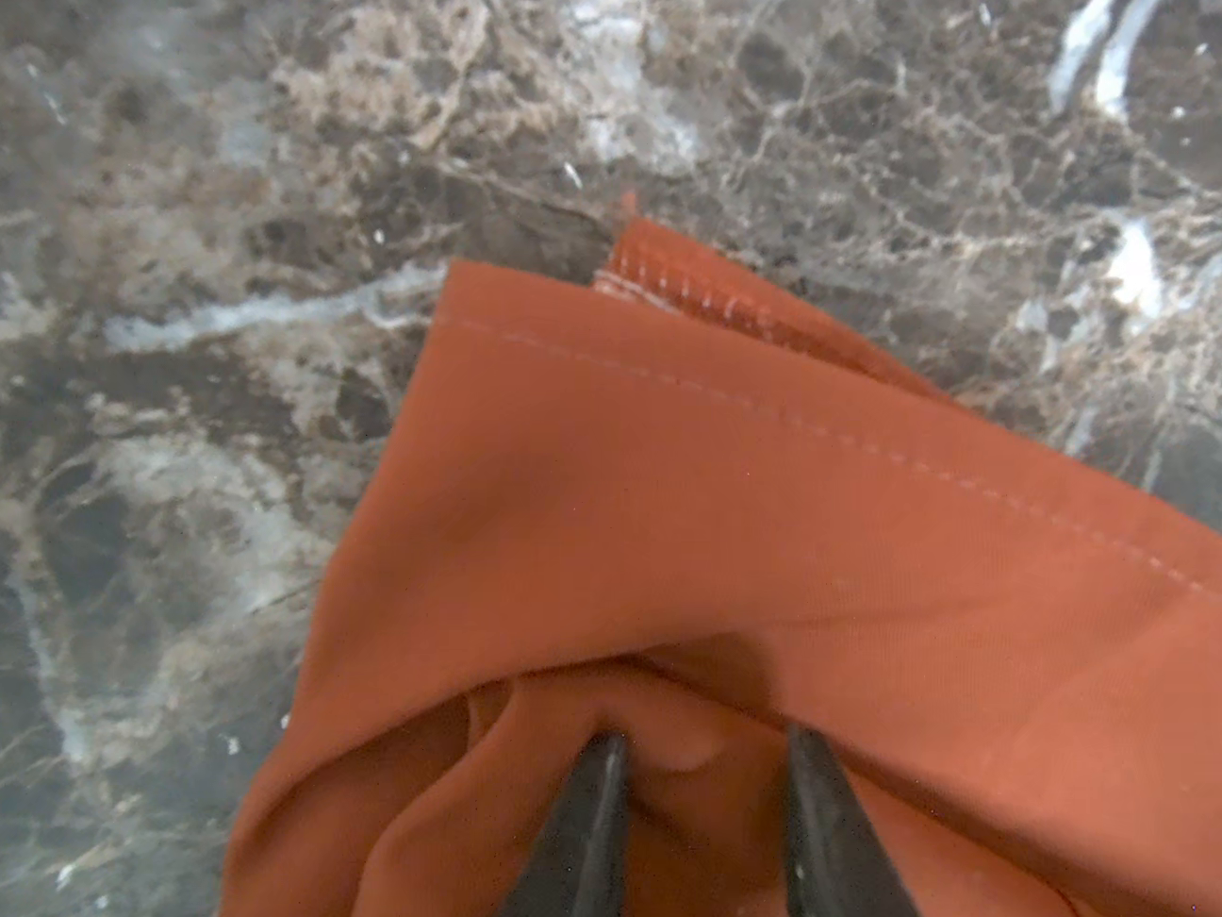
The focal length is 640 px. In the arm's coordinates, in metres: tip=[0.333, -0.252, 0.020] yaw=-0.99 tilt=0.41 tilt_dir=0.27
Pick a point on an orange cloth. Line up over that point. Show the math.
Orange cloth: pixel (786, 533)
Going straight down, the gripper lands at: (703, 770)
Error right in the image ≈ 0.013 m
Error up in the image ≈ 0.034 m
Image right, in the arm's axes = (cos(yaw), sin(yaw)) = (cos(-0.99), sin(-0.99)) = (0.549, -0.836)
Image up, in the arm's axes = (-sin(yaw), cos(yaw)) = (0.836, 0.549)
Move = error right × image right + error up × image up = 0.013 × (0.549, -0.836) + 0.034 × (0.836, 0.549) = (0.036, 0.008) m
Target = tip + move = (0.333, -0.252) + (0.036, 0.008) = (0.369, -0.244) m
Distance to move = √(0.036² + 0.008²) = 0.037 m
Lined up to begin with (within 0.02 m)? 0.037 ≥ 0.02, so no
